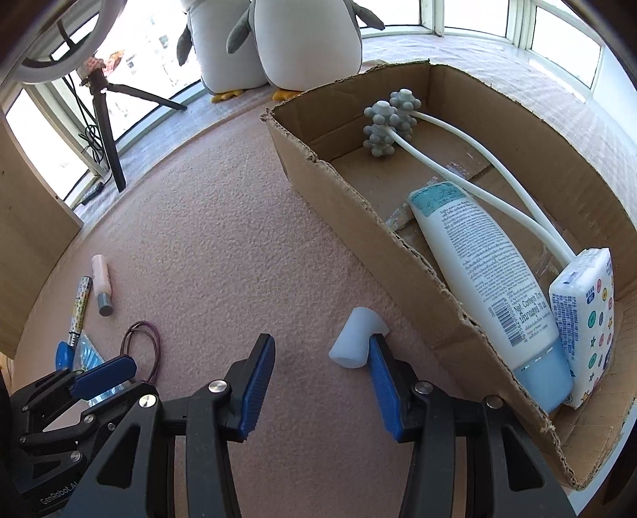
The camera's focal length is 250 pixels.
Estimate depth: point 406,357.
Options: 24.8 cm | 12.0 cm
=> 12.0 cm
Answer this for the image: point 282,358 closer to the camera than point 502,310?
Options: No | Yes
=> No
So which is further, point 119,286 or point 156,192?
Options: point 119,286 | point 156,192
=> point 156,192
How far apart, point to point, are point 133,240 and point 406,357?
Options: 25.8 cm | 16.4 cm
=> 25.8 cm
which is nearer, point 176,425 or point 133,240
Options: point 133,240 | point 176,425
=> point 176,425
Please give distance of point 176,425 from point 502,310.
Options: 13.6 cm | 9.7 cm | 19.0 cm
=> 13.6 cm
